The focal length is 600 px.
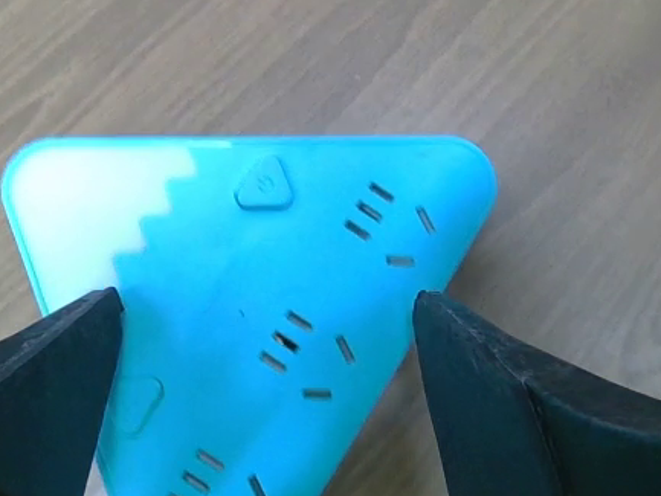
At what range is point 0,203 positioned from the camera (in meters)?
0.20

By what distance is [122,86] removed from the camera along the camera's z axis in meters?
0.21

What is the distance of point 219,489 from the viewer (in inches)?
5.83

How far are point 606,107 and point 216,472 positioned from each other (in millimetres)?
171

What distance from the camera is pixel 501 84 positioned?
0.21m

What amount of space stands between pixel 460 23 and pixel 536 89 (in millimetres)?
36

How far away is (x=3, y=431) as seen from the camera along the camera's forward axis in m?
0.09

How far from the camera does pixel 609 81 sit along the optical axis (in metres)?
0.21

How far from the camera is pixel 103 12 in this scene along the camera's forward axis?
0.716 ft

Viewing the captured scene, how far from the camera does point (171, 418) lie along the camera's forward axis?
5.85 inches

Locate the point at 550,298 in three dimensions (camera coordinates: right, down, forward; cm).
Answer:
(6.9, 1.6, 19.3)

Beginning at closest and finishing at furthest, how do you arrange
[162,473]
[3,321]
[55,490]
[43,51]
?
[55,490] → [162,473] → [3,321] → [43,51]

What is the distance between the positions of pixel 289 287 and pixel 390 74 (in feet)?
0.31

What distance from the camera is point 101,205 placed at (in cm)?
15.2

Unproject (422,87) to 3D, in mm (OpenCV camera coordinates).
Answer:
(32, -56, 210)

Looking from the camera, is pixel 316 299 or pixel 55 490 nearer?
pixel 55 490

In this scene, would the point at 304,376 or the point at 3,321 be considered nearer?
the point at 304,376

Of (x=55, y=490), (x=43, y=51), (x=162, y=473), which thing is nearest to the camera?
(x=55, y=490)

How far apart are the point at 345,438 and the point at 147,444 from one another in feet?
0.16

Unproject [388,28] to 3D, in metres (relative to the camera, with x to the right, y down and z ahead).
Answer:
(0.021, -0.079, 0.216)

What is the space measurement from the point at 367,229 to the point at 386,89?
0.236 feet

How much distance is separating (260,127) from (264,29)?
0.127 ft

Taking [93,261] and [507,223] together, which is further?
[507,223]
